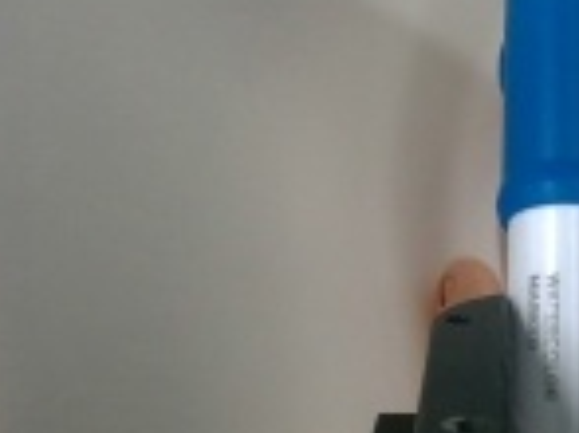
Prompt: Pixel (124, 301) is less than 0.2 meters from camera, true?
Response: Yes

Prompt: What is the distance between the camera and the blue-capped marker seen at (561, 249), in meters?
Response: 0.095

Prompt: what is distance of pixel (486, 112) to the camera
Give it in meters.
Response: 0.190

Prompt: Let me know the depth of pixel (159, 305). Give it in meters.
Response: 0.102

